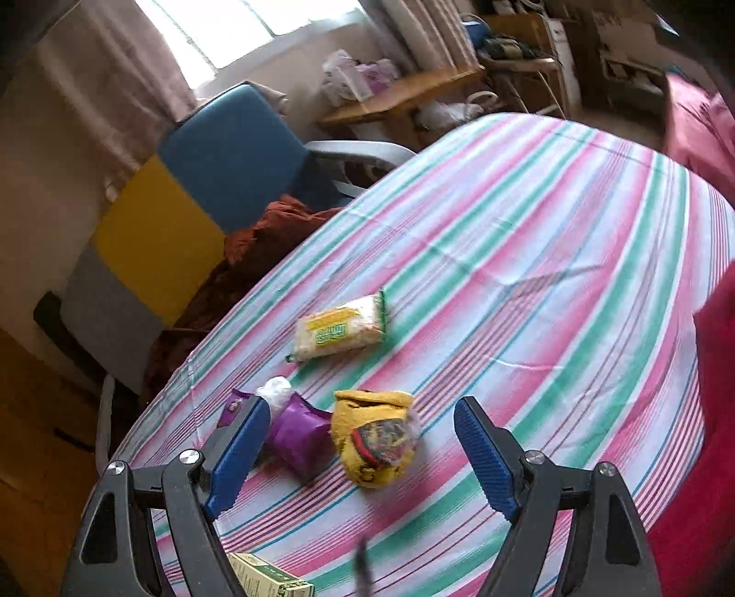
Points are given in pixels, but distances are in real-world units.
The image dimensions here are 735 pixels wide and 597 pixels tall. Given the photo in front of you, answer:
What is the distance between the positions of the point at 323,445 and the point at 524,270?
9.18 inches

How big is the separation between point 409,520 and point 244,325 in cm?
32.0

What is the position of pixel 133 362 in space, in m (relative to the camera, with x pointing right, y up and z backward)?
(-0.866, -0.159, -0.810)

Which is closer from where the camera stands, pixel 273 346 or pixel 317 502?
pixel 317 502

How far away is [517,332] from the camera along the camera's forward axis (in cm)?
19.5

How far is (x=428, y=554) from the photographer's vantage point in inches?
5.28

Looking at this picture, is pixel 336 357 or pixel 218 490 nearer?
pixel 218 490

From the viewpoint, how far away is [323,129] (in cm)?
95.5

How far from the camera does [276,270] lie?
41.0 cm

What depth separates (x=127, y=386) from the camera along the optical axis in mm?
832

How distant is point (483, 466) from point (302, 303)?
11.36 inches

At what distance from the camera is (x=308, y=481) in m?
0.206

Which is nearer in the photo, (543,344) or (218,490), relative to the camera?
(218,490)

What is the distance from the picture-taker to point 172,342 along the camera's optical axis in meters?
0.593

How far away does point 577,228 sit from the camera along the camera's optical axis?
0.688 feet

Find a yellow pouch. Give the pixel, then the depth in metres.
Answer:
(375,436), 0.161 metres

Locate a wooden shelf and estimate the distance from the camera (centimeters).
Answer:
(404,92), 69.1 centimeters

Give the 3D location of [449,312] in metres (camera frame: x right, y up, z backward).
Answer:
(0.076, 0.006, -0.237)

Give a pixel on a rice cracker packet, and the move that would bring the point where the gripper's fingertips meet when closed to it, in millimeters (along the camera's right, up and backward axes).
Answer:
[340, 329], offset (-20, 29, -131)

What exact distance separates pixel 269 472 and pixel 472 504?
0.180 meters
